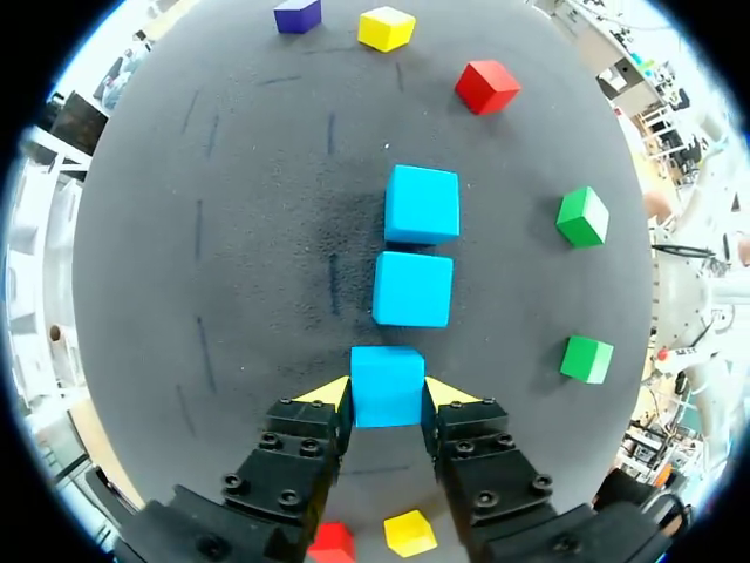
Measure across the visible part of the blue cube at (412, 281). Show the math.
Actual size: about 2.9 cm
Endpoints: (409, 325), (415, 255)
Size in pixels = sqrt((415 - 409)^2 + (325 - 255)^2) = 70 px
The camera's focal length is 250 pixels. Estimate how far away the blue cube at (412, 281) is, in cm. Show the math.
Distance = focal length * actual size / size in pixels = 250 * 2.9 / 70 = 10.4 cm
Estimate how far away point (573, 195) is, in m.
0.132
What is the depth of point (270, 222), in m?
0.119
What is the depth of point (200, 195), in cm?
11.2
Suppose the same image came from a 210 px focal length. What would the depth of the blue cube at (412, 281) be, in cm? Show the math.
Distance = focal length * actual size / size in pixels = 210 * 2.9 / 70 = 8.7 cm
